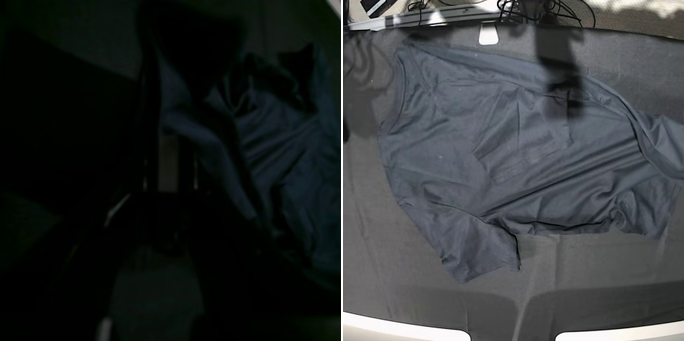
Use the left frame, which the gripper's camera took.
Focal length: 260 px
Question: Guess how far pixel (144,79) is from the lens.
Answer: 250 millimetres

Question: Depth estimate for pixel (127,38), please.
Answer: 246 millimetres

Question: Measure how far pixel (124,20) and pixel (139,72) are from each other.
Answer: 52 millimetres

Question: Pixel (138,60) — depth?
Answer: 250 millimetres

